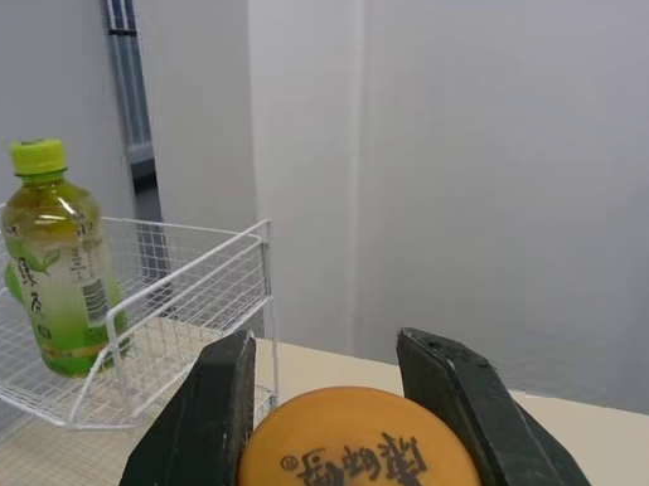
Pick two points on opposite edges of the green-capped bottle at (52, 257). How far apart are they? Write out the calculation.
Real span ≈ 6.6 cm
Edge pixels: (8, 268), (106, 245)
Apparent span = sqrt((106 - 8)^2 + (268 - 245)^2) = 101 px
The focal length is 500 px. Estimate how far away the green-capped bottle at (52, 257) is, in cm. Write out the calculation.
Depth = focal length * real span / apparent span = 500 * 6.6 / 101 = 32.7 cm
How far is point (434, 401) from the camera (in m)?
0.080
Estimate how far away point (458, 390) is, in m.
0.074
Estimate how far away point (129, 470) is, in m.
0.064
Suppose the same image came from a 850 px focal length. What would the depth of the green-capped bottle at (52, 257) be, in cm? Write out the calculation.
Depth = focal length * real span / apparent span = 850 * 6.6 / 101 = 55.5 cm
